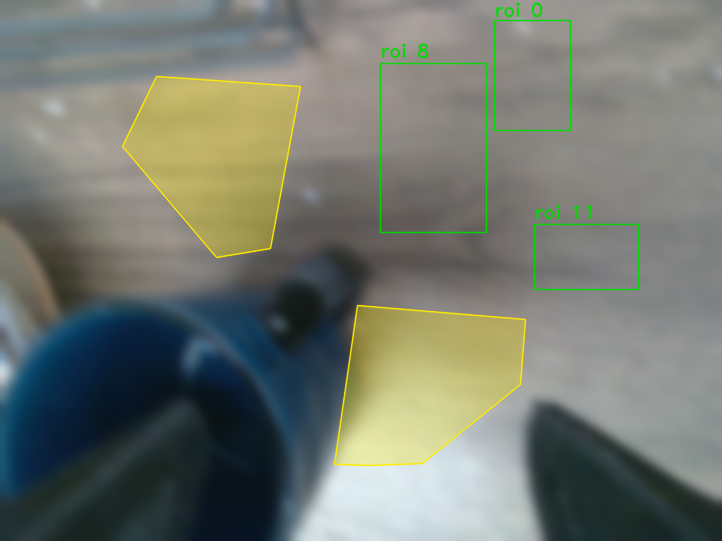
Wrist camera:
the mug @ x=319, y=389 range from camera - 0.13 metres
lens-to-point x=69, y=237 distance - 0.22 metres
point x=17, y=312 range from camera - 0.17 metres
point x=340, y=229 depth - 0.19 metres
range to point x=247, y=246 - 0.19 metres
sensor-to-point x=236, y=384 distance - 0.19 metres
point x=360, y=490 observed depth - 0.19 metres
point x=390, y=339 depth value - 0.18 metres
